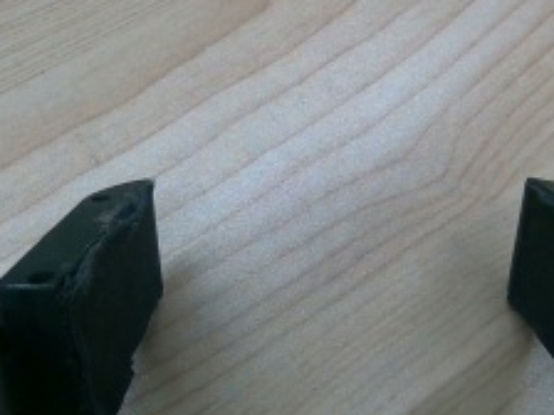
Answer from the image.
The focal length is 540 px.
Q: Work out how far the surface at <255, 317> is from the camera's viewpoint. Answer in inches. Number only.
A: 4.0
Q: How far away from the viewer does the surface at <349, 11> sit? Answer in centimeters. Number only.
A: 13.6
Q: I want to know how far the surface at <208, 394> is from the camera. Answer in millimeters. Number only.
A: 95
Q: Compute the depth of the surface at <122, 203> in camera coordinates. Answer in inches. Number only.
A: 3.3
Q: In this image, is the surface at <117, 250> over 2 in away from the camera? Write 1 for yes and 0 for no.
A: 1
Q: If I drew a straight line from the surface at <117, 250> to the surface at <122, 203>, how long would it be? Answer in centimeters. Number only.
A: 1.0
